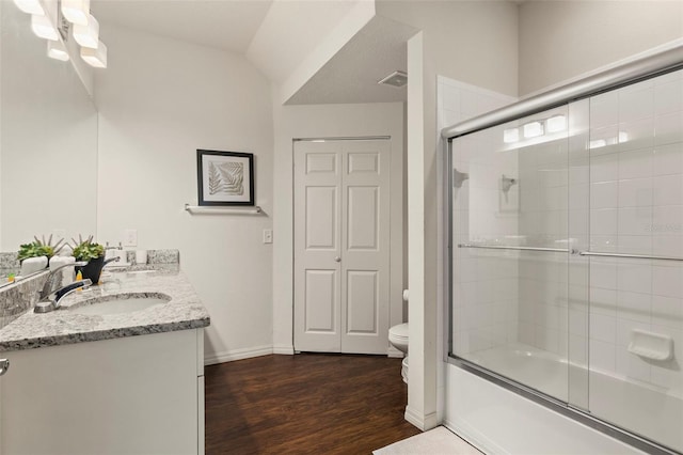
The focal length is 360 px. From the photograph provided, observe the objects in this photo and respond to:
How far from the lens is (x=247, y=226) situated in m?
3.17

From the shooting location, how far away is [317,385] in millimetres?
2578

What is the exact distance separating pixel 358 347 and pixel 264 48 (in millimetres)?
2625

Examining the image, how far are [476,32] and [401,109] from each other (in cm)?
94

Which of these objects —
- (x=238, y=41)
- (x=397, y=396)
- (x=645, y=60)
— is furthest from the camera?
(x=238, y=41)

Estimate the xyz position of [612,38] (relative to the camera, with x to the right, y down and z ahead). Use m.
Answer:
(1.56, -1.09, 2.09)

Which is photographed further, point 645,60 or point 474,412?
point 474,412

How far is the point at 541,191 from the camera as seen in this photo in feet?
6.55

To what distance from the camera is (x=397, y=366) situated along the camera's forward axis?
2914mm

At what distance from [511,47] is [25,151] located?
2.83 meters

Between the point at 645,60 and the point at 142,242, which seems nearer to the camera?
the point at 645,60

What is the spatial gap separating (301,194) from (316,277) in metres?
0.75

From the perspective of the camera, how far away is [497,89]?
2.43 metres

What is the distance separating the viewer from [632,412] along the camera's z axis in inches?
57.7

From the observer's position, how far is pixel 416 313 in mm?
2045

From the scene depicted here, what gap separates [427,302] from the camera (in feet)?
6.63

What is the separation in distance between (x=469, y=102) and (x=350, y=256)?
1607 mm

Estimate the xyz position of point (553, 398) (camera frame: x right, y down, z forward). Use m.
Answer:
(0.92, 0.74, 1.56)

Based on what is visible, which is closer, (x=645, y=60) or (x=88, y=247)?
(x=645, y=60)

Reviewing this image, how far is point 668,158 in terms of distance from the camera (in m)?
1.77

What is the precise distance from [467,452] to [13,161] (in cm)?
233

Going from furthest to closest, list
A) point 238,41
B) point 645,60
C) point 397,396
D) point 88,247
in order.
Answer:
1. point 238,41
2. point 397,396
3. point 88,247
4. point 645,60

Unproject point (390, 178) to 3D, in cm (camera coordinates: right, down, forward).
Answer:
(43, -43, 319)
